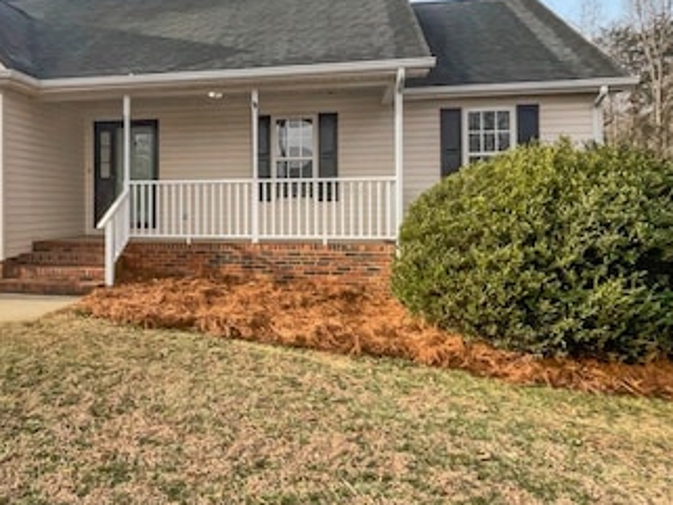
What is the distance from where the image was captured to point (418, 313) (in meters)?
6.67

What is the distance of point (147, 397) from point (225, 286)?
4.19 m

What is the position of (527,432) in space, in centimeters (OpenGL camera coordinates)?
(127, -123, -458)

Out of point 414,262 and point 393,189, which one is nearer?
point 414,262

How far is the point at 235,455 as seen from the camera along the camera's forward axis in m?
3.70

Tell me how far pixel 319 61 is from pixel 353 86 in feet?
3.13

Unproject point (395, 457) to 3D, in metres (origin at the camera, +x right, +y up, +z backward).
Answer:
(0.31, -1.25, -3.91)

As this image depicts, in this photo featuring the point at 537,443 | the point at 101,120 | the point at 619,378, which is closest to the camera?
the point at 537,443

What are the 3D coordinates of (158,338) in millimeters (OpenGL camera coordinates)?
(-1973, -924, -6264)

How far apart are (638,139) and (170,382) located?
24928 millimetres

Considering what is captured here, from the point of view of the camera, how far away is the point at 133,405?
434 centimetres

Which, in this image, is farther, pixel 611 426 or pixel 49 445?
pixel 611 426

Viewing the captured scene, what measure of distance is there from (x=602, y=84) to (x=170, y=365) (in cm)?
856

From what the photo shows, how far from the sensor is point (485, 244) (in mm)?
6019

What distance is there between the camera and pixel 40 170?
9703 mm

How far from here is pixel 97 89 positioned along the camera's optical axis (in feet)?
30.2

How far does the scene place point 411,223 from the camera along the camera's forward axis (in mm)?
6842

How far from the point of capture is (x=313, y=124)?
10899mm

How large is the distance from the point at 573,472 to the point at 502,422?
782 millimetres

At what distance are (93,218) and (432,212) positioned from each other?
24.0ft

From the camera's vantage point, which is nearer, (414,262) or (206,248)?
(414,262)

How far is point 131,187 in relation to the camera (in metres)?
9.52

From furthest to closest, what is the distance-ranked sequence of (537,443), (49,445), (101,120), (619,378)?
1. (101,120)
2. (619,378)
3. (537,443)
4. (49,445)
